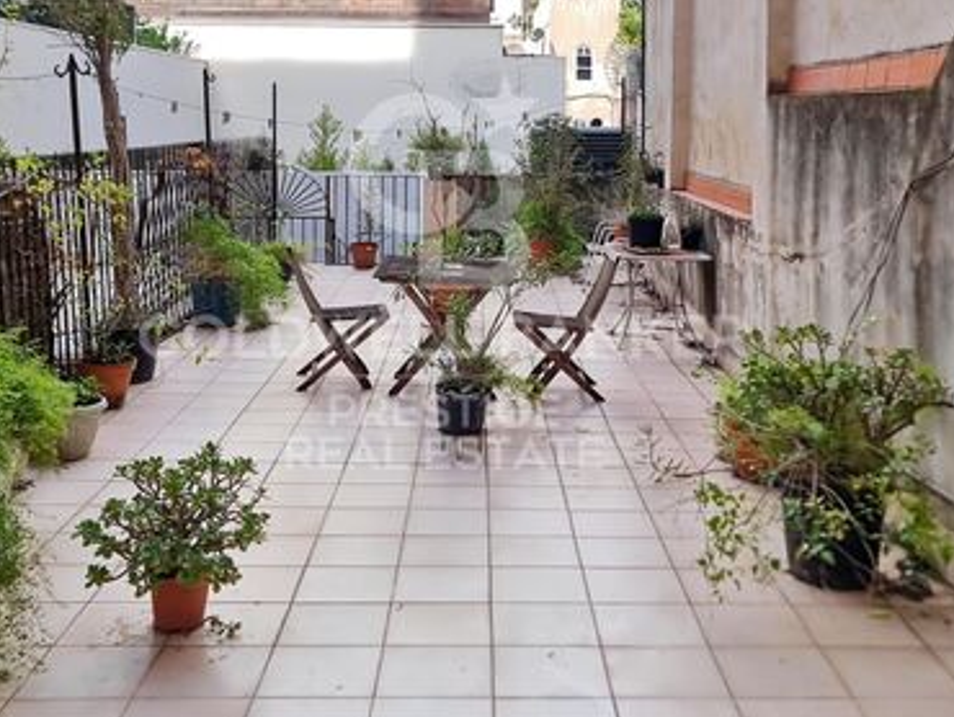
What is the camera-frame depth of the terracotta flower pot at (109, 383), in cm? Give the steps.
Opposite edges: (83, 368), (134, 368)
Physical size across the view: about 27.3 cm
Size in the image = 134 - 83 = 51 px
Focal length: about 1270 px
Distance = focal length * physical size / size in the image = 1270 * 27.3 / 51 = 679.8 cm
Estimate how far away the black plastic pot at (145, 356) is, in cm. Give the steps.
Opposite edges: (144, 329), (144, 384)
Physical size across the view: about 31.8 cm
Size in the image = 384 - 329 = 55 px
Distance = focal length * physical size / size in the image = 1270 * 31.8 / 55 = 734.3 cm
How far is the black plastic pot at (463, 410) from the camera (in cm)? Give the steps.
Opposite edges: (436, 403), (489, 403)
Physical size across the view: about 25.4 cm
Size in the image = 489 - 436 = 53 px
Distance = focal length * physical size / size in the image = 1270 * 25.4 / 53 = 608.6 cm
